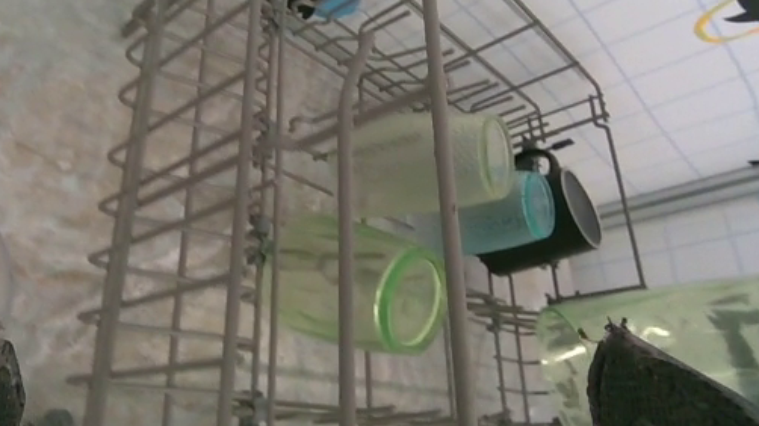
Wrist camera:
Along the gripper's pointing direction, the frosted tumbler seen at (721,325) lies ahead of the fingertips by 163 millimeters.
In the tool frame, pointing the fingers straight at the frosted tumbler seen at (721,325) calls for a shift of 217 millimeters right and 140 millimeters down.
